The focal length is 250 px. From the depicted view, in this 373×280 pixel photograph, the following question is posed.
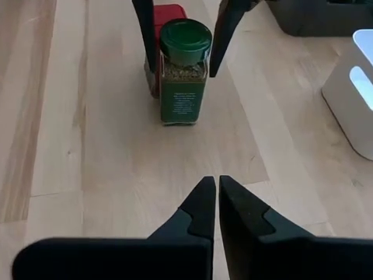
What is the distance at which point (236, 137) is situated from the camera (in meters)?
0.291

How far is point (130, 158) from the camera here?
0.864ft

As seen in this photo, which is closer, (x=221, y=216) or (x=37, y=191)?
(x=221, y=216)

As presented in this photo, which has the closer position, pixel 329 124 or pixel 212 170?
pixel 212 170

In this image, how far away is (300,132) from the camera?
1.000 ft

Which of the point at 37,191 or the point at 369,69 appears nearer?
the point at 37,191

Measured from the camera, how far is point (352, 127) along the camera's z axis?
0.958 feet

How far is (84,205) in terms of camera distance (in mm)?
234

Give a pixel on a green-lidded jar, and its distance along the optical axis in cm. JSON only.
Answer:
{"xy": [183, 71], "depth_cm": 22.1}

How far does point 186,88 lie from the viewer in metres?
0.239

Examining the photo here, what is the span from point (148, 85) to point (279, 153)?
0.179 metres

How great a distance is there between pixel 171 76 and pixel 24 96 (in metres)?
0.185

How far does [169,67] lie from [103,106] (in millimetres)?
114

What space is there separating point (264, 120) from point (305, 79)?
106mm

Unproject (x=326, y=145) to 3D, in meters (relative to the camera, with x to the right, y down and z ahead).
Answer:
(0.168, 0.007, 0.297)

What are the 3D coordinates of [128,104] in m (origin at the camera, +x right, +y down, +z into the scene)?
(-0.068, -0.042, 0.300)

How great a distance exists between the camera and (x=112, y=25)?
1.227 ft

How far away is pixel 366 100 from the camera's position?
10.78 inches
